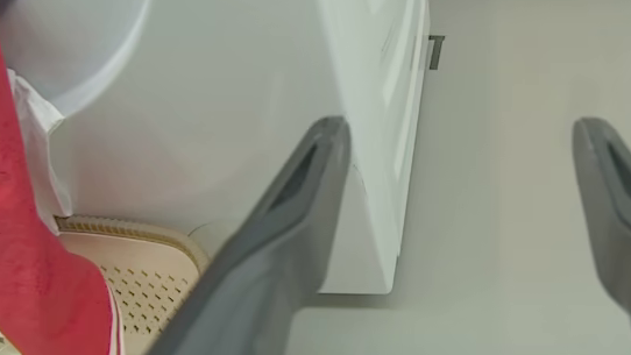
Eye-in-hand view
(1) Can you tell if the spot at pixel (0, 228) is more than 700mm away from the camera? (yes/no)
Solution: No
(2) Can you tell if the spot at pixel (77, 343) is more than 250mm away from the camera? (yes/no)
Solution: Yes
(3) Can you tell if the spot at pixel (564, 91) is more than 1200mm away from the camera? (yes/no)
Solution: No
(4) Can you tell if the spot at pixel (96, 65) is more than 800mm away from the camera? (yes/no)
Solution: No
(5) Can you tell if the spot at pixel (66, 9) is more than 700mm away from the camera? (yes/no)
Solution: No
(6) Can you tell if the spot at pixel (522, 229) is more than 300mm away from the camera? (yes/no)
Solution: Yes
